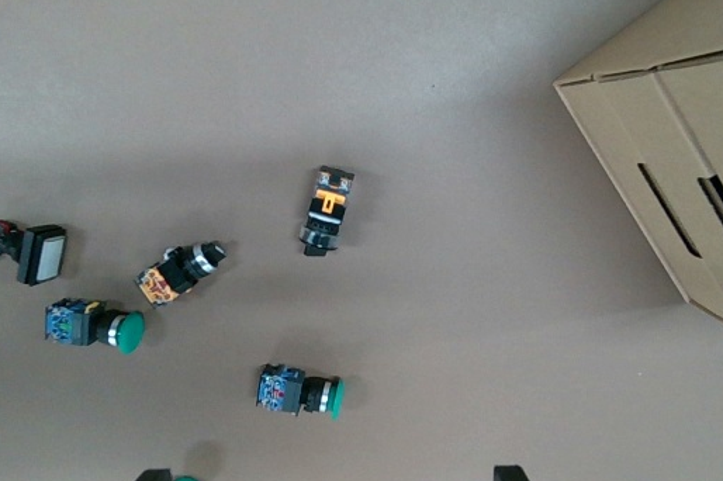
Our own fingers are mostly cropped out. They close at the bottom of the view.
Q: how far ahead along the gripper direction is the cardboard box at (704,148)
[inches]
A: 5.7
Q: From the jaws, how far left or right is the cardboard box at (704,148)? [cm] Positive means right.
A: 19.6
